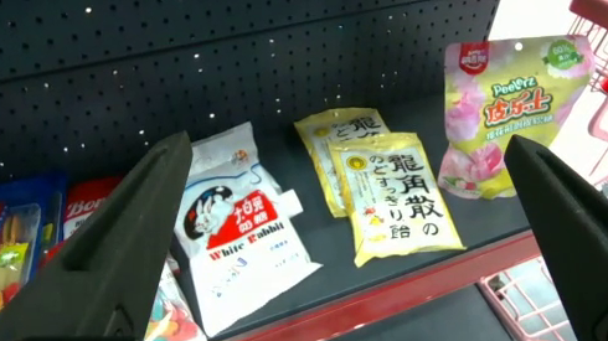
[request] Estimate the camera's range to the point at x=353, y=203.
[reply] ~50 cm.
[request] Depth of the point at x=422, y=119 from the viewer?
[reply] ~64 cm.
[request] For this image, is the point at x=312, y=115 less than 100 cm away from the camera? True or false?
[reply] True.
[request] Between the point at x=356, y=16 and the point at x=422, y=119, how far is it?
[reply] ~20 cm.
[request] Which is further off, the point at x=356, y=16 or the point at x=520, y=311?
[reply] The point at x=520, y=311.
